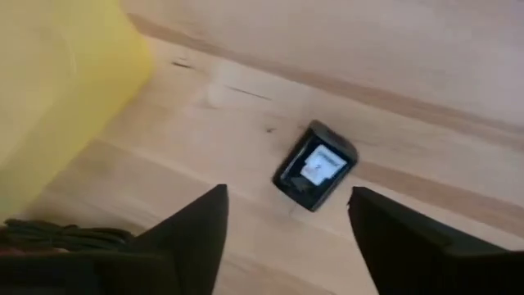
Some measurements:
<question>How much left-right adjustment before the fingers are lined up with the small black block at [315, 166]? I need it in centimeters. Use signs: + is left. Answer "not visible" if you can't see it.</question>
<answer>-1.9</answer>
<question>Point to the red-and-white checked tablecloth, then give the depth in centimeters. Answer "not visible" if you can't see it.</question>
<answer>not visible</answer>
